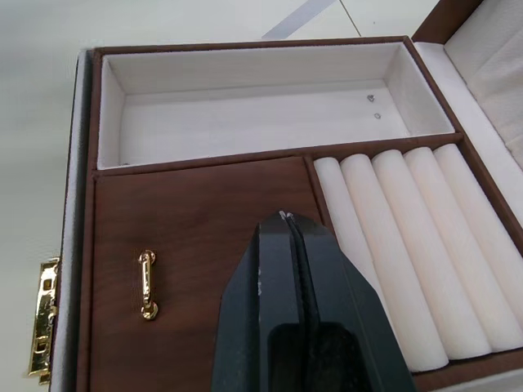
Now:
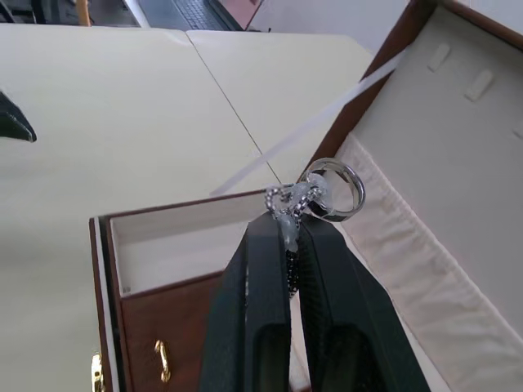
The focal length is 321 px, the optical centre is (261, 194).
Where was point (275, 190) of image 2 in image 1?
moved
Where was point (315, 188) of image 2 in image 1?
moved
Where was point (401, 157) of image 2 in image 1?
out of view
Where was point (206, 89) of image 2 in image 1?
out of view
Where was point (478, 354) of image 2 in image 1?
out of view
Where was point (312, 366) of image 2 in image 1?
on the gripper
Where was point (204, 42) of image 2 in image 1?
out of view
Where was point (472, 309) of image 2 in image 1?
out of view
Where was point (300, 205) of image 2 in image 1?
moved
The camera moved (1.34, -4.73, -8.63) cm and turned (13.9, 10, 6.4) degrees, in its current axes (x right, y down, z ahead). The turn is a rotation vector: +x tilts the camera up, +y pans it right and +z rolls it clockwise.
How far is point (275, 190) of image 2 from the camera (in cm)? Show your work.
Same point in image 1: it moved, so can't triangulate
Estimated depth ≈ 10.2 cm
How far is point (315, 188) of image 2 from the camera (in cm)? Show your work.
Same point in image 1: it moved, so can't triangulate
Estimated depth ≈ 10.1 cm
